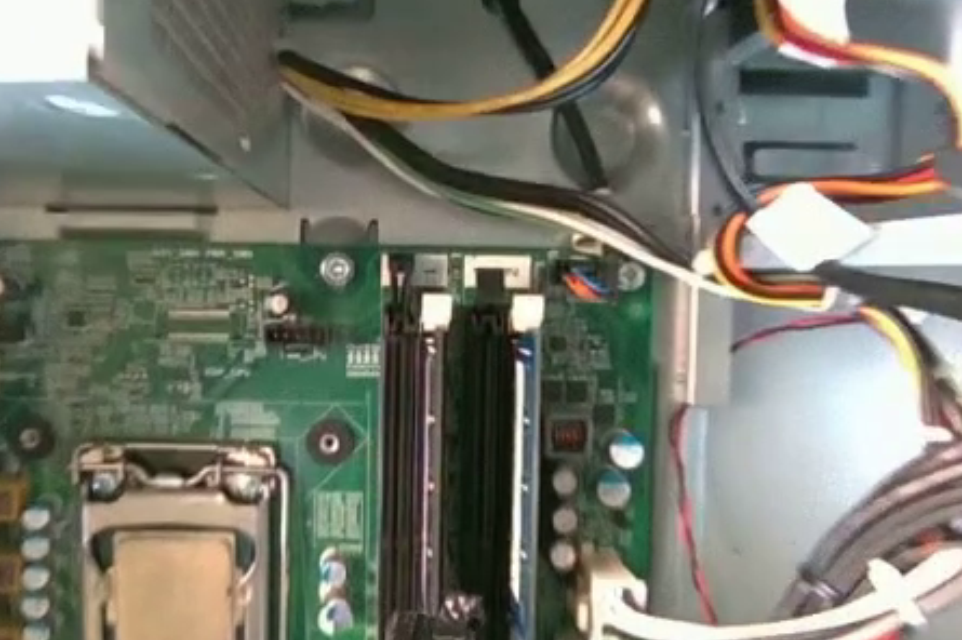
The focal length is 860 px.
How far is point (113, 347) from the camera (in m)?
0.215
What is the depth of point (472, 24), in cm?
22.2
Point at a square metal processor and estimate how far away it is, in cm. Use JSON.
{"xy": [171, 595], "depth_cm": 21.2}
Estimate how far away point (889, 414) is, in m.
0.231
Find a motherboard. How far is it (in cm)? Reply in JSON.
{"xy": [42, 502], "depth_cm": 21.4}
